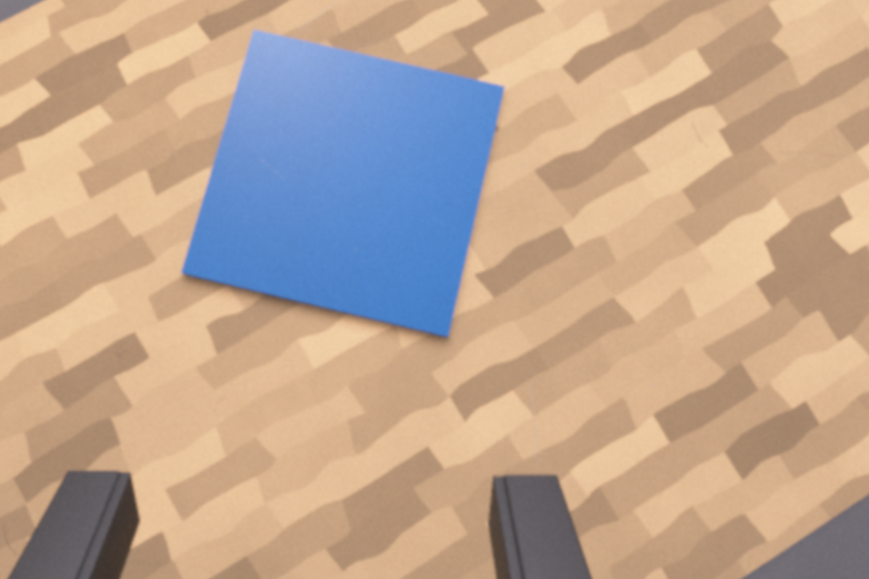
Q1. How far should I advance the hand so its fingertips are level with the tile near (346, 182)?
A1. About 13.1 centimeters

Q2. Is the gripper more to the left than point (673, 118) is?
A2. Yes

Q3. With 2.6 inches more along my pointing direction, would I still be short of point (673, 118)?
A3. Yes

